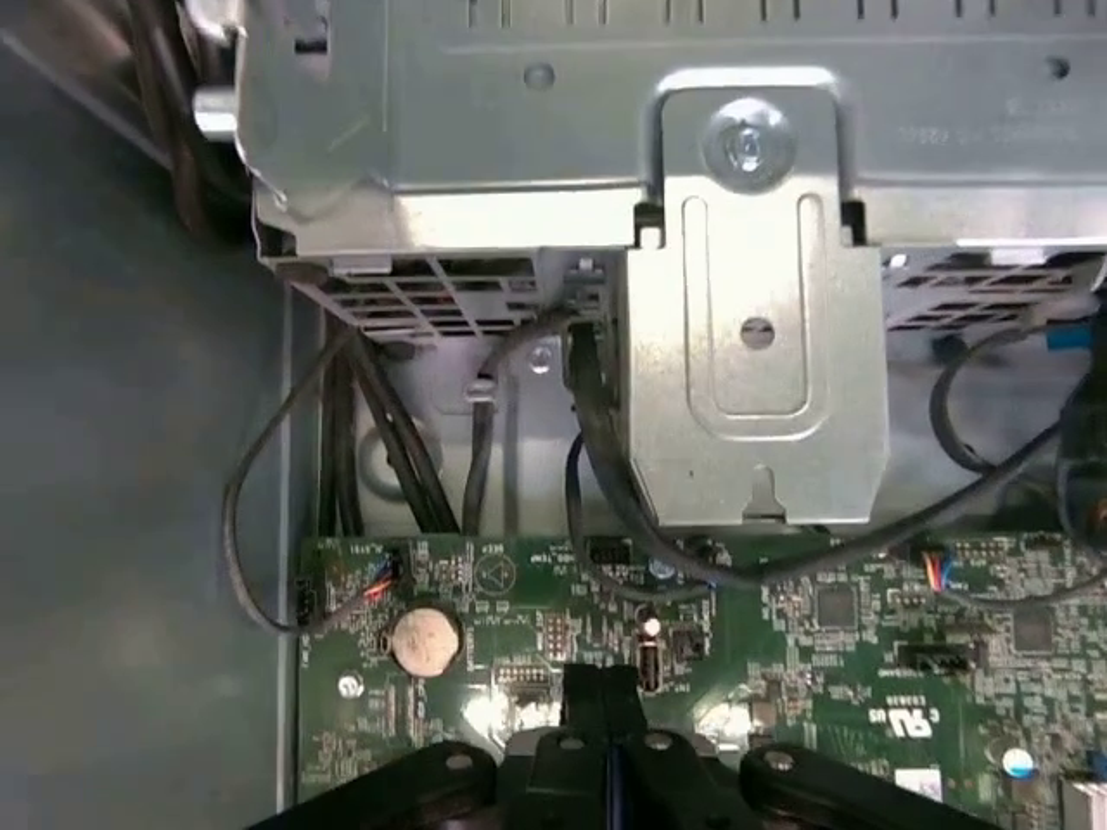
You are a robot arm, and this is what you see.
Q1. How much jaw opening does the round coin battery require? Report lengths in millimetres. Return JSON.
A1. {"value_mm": 20}

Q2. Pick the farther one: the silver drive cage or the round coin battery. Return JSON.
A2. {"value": "round coin battery"}

